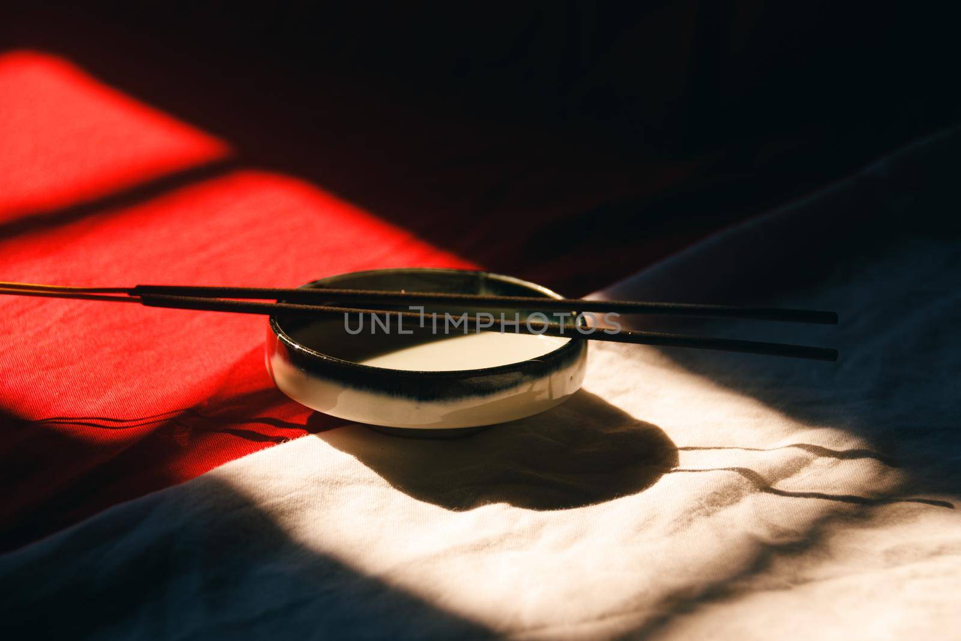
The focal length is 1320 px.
the bowl rim located at 430,374 longest dimension:
10 cm
the ceramic bowl located at 416,389 span:
10 cm
